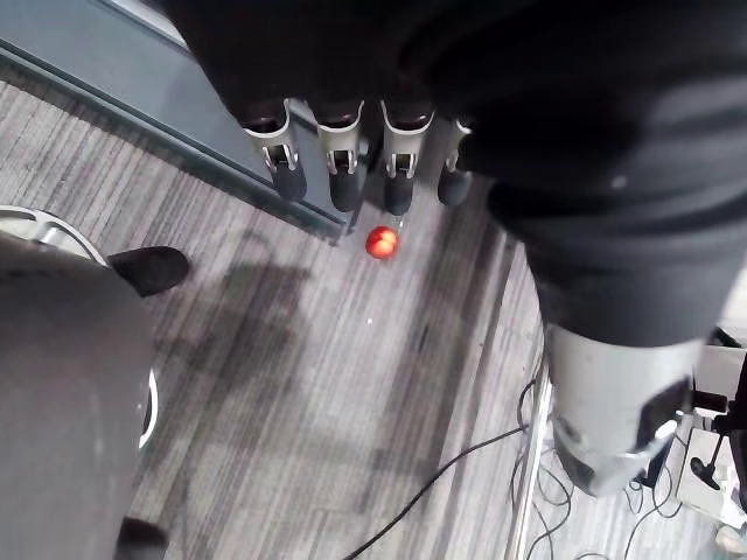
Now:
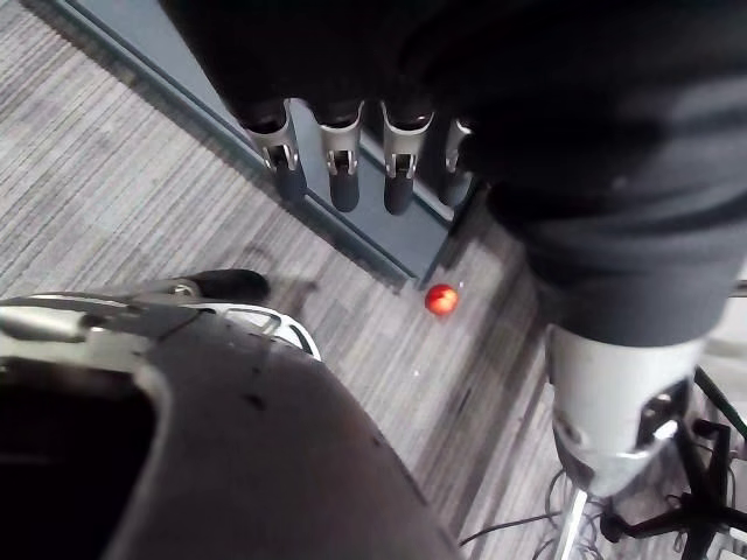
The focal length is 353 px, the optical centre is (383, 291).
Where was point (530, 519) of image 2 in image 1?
[505, 435]
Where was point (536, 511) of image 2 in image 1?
[509, 426]
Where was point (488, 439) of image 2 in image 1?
[453, 369]
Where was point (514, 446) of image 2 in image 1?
[479, 371]
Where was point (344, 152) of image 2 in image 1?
on the gripper
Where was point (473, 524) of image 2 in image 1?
[451, 449]
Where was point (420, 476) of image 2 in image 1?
[392, 416]
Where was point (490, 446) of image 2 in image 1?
[456, 375]
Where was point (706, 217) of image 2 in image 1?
on the gripper
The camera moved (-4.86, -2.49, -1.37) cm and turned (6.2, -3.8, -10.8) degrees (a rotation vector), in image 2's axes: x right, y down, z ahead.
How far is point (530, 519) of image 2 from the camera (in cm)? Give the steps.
Match in image 1: (505, 435)
Lens distortion: small
Without the rotation = (505, 435) rotated by (-6.2, 3.8, 10.8) degrees = (504, 511)
Disparity in x = 504 − 530 = -26 px
Pixels from centre = 504 − 383 = 121 px
Depth = (focal length × move right − pixels from centre × move ahead) ÷ disparity = (353 × (-4.86) − 121 × (-1.37)) ÷ (-26) = (-1715.58 − (-165.77)) ÷ (-26) = -1549.81 ÷ (-26) = 59.6 cm
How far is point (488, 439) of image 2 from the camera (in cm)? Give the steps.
Match in image 1: (453, 369)
Lens distortion: small
Without the rotation = (453, 369) rotated by (-6.2, 3.8, 10.8) degrees = (460, 426)
Disparity in x = 460 − 488 = -28 px
Pixels from centre = 460 − 383 = 77 px
Depth = (focal length × move right − pixels from centre × move ahead) ÷ disparity = (353 × (-4.86) − 77 × (-1.37)) ÷ (-28) = (-1715.58 − (-105.49)) ÷ (-28) = -1610.09 ÷ (-28) = 57.5 cm
